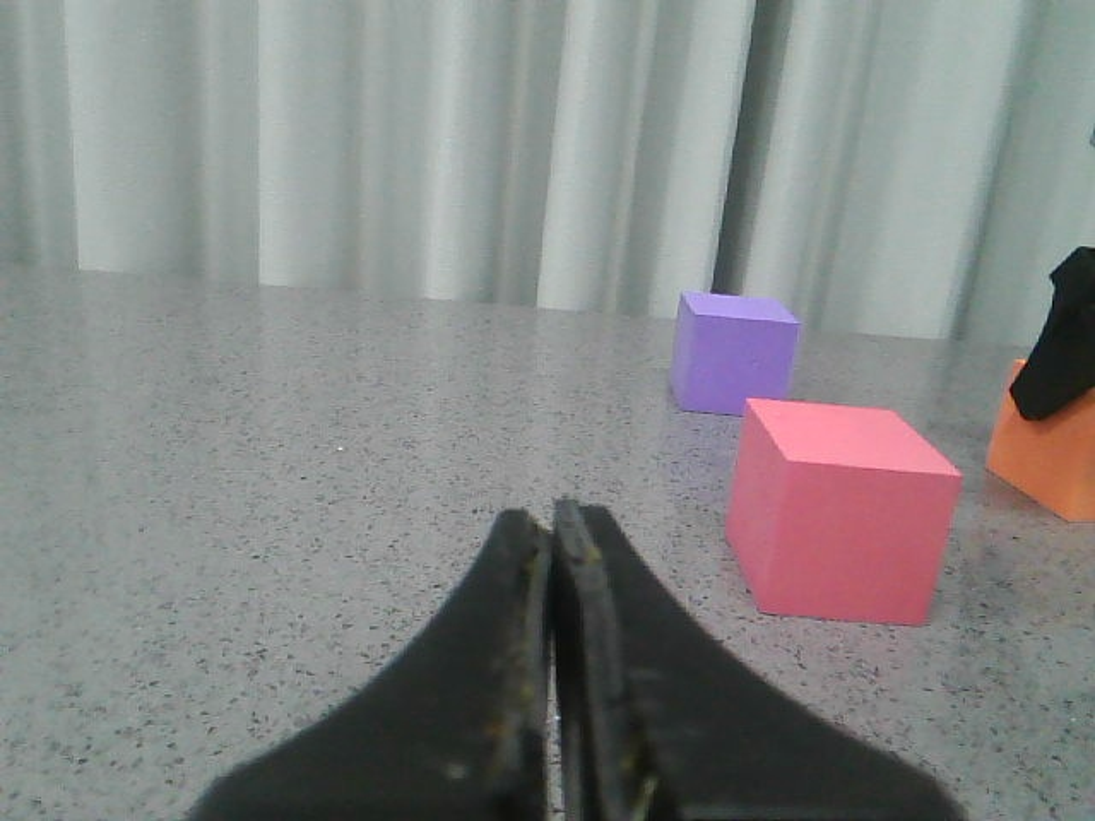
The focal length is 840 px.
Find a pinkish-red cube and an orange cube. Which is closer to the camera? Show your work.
Pinkish-red cube: pixel (842, 495), depth ~ 28.6 cm
Orange cube: pixel (1044, 457), depth ~ 41.6 cm
Depths: 28.6 < 41.6
Closer to the camera: pinkish-red cube
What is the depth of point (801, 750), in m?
0.061
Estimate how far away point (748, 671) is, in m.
0.076
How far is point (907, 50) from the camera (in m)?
0.673
